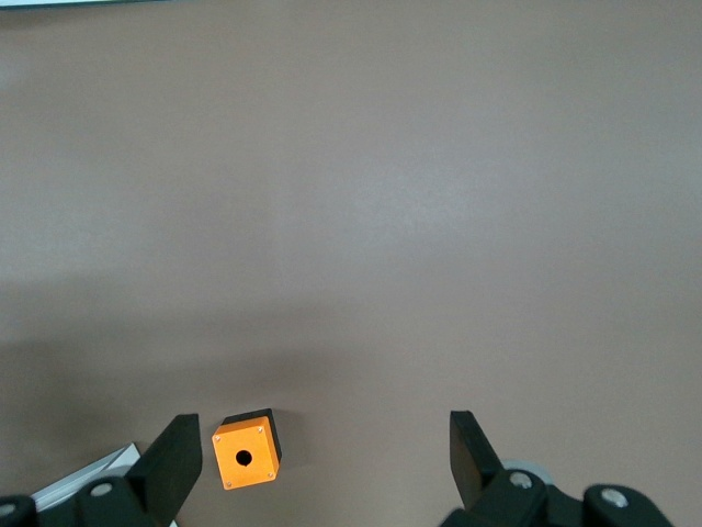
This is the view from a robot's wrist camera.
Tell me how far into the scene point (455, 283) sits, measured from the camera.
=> 0.623 meters
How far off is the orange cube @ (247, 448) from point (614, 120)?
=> 0.697 meters
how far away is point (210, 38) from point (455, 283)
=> 0.496 meters
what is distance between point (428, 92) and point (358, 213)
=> 0.200 meters
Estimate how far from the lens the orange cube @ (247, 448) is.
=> 0.569 meters
